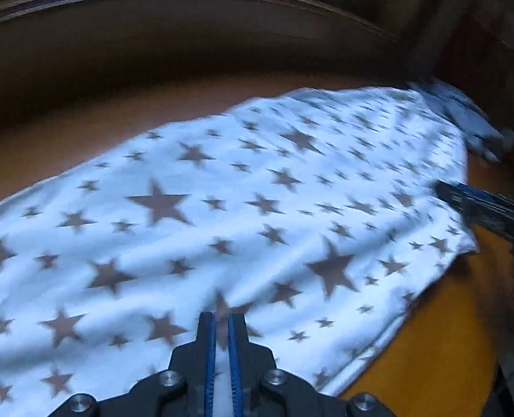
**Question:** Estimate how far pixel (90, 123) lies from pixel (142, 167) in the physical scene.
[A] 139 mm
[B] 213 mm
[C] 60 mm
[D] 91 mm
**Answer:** D

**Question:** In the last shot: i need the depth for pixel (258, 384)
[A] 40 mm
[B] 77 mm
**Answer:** B

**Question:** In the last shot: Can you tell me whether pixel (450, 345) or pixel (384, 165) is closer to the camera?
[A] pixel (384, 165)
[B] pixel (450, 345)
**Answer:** B

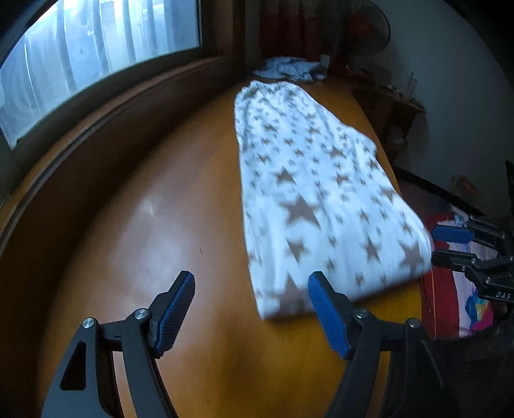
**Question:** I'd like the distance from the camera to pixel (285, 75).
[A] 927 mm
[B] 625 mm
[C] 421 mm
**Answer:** B

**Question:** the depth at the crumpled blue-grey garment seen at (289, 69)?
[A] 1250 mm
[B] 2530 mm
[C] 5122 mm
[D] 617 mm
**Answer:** D

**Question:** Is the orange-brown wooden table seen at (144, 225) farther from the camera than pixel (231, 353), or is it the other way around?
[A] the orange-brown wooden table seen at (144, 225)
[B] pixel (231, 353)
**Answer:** A

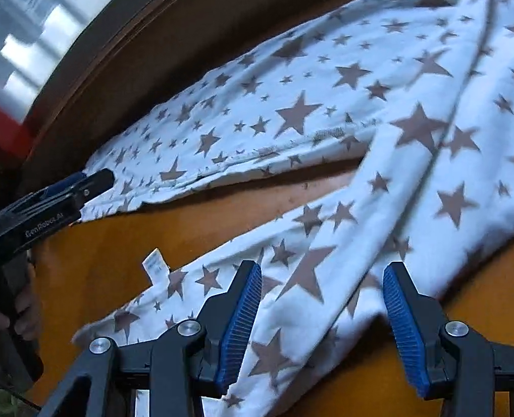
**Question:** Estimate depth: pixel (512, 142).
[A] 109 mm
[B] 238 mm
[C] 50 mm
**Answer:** A

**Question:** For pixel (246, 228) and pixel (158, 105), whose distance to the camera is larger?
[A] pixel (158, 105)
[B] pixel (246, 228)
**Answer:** A

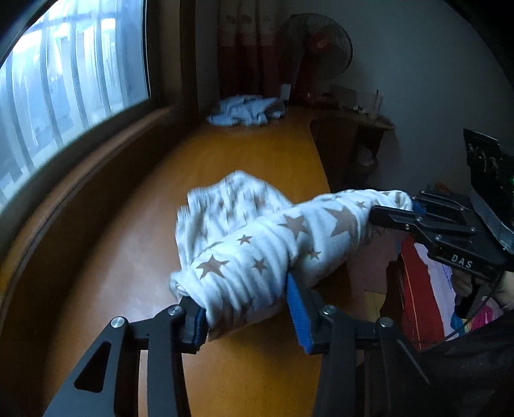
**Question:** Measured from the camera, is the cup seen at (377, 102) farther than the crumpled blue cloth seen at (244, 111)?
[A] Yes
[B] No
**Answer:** A

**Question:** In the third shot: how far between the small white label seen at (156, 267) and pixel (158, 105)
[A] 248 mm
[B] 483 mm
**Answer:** A

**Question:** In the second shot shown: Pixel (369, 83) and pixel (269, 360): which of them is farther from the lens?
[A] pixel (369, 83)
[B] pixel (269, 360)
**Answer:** A

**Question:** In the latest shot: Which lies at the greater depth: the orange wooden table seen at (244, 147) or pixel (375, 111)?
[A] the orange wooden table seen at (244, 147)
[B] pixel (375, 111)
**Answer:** B

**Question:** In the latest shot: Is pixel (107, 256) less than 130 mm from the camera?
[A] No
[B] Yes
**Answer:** A

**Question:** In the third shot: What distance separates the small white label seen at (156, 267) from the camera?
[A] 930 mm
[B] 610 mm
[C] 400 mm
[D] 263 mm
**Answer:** D

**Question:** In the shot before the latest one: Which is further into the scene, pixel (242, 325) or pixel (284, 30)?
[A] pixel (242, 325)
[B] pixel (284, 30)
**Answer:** B

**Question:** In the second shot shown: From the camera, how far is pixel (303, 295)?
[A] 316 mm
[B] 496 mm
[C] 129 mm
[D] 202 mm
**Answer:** C

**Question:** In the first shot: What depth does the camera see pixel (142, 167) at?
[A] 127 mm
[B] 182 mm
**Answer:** B

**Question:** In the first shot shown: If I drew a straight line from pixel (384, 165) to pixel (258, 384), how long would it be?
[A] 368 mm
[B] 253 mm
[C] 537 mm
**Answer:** B

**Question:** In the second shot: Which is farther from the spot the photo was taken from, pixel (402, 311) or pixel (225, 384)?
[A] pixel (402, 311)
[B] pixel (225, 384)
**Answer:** A

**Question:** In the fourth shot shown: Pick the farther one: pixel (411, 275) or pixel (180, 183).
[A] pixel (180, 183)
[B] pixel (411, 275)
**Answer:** B

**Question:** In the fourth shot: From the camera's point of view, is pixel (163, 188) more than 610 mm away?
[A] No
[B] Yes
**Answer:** A

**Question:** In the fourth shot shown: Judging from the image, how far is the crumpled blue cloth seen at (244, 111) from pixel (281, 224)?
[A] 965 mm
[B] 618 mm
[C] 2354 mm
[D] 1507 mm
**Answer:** B

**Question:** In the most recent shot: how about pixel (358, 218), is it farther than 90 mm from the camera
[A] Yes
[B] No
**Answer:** A

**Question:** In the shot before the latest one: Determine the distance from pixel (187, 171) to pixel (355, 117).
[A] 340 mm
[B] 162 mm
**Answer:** B

